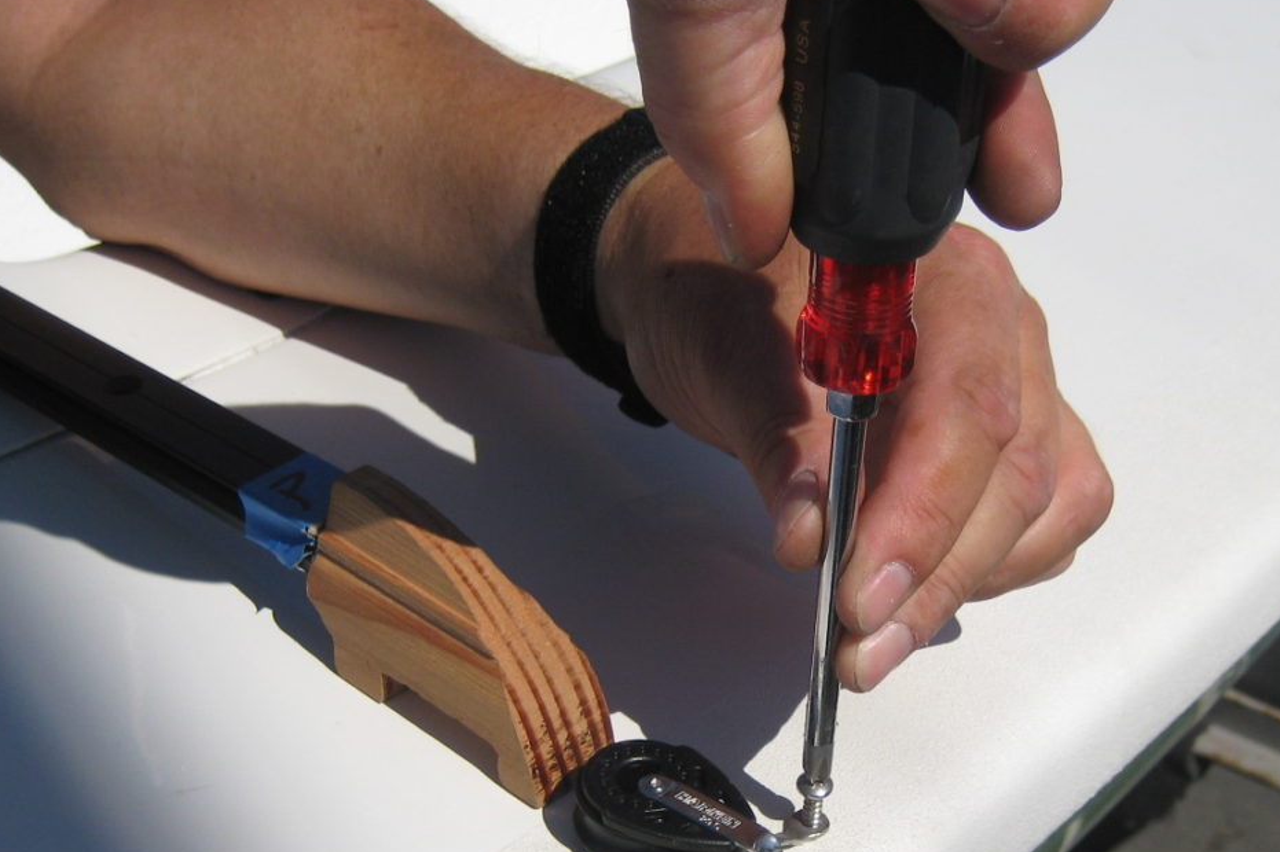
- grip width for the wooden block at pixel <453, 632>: 1.4 inches
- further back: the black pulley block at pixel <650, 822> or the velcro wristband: The velcro wristband
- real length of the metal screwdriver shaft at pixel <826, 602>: 3.5 inches
